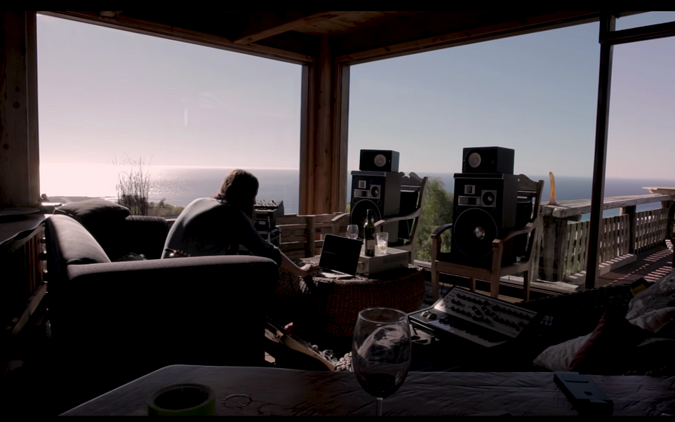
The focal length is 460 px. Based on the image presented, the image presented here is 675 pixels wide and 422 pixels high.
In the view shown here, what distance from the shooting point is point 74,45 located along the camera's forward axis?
406cm

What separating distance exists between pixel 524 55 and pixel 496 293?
2.77 m

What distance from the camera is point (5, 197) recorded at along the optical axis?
366cm

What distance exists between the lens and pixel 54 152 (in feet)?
13.2

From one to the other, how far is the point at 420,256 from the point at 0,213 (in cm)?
403

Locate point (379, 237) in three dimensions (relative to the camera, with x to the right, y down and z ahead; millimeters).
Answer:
(295, 185, 3214)

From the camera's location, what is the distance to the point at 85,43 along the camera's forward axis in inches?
163

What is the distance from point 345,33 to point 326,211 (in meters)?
2.11

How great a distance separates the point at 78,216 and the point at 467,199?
281 cm

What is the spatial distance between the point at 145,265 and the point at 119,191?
9.32ft

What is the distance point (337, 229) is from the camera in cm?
467

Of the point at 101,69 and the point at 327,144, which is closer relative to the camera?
the point at 101,69

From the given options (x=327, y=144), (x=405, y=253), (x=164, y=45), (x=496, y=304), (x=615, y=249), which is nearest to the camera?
(x=496, y=304)

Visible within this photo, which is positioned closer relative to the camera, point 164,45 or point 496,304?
point 496,304

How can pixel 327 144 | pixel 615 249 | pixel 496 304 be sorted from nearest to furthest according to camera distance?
pixel 496 304, pixel 615 249, pixel 327 144

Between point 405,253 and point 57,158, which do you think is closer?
point 405,253

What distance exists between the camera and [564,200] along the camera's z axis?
4.26m

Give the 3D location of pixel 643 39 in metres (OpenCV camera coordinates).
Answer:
(2.19, -1.23, 3.34)

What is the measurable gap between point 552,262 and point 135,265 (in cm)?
357

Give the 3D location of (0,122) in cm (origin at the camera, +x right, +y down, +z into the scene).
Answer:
(-264, -69, 361)

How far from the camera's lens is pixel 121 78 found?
442cm

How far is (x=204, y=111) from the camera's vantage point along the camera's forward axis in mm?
5058

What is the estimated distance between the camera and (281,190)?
5.68 meters
